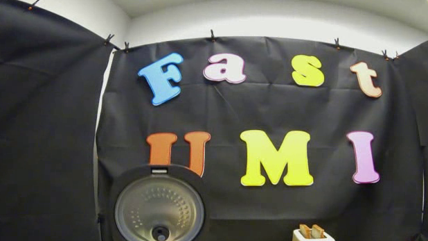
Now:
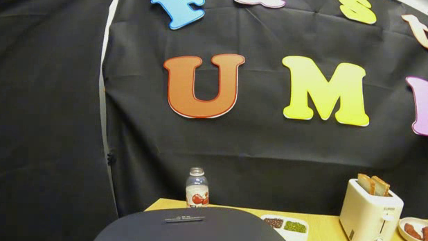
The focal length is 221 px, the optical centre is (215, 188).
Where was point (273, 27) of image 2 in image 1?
[234, 103]
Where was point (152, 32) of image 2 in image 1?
[137, 105]
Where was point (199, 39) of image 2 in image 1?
[175, 116]
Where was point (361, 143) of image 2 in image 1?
[307, 199]
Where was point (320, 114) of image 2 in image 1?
[271, 180]
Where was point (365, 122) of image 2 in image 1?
[309, 182]
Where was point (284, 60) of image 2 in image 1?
[242, 134]
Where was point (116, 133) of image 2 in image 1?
[106, 197]
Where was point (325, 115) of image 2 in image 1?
[275, 180]
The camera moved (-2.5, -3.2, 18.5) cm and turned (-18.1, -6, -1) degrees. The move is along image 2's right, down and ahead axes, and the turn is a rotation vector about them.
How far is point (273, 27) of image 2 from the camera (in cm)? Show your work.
Match in image 1: (234, 103)
Lens distortion: too large to triangulate
Depth ≈ 58.5 cm
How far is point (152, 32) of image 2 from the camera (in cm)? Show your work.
Match in image 1: (137, 105)
Lens distortion: too large to triangulate
Depth ≈ 66.5 cm
